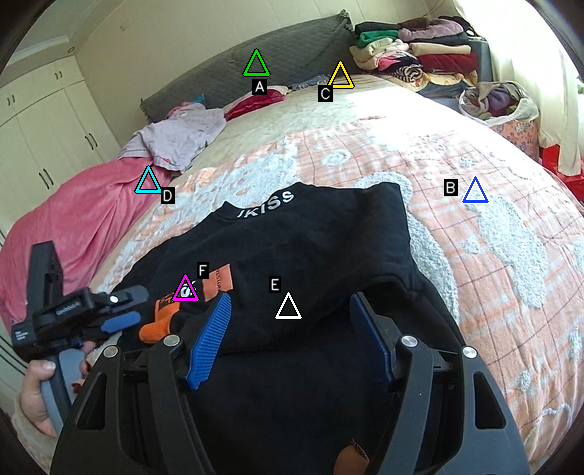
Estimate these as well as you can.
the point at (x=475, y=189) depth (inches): 8.9
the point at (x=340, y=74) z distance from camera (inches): 57.6
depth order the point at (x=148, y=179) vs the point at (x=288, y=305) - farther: point at (x=148, y=179)
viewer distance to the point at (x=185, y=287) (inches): 10.6
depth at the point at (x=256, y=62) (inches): 57.6
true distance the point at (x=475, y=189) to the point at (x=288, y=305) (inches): 11.4
